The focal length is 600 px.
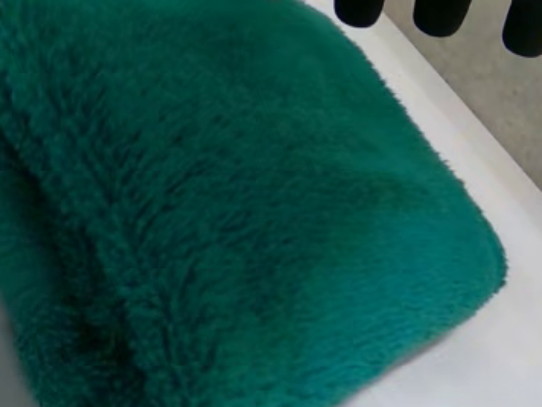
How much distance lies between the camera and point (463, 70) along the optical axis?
0.759m

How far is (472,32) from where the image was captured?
75.5 cm

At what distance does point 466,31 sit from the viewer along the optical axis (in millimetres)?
758

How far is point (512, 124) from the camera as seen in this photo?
0.715 metres

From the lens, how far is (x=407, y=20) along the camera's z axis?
809 millimetres

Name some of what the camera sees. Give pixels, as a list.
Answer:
- towel (226, 212)

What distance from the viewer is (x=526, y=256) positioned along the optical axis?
1.407 ft

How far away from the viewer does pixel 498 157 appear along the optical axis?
0.648m

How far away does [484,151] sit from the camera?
2.040 feet
